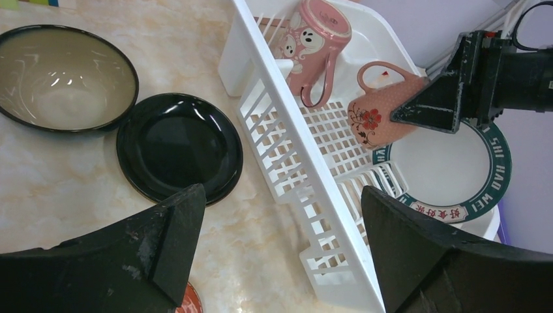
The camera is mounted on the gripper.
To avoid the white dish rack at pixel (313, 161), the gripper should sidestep left.
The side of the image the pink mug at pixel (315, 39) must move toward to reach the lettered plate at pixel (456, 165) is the right.
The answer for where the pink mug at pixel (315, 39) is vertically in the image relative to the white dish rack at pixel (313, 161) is up.
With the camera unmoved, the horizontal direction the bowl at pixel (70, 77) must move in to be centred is right.
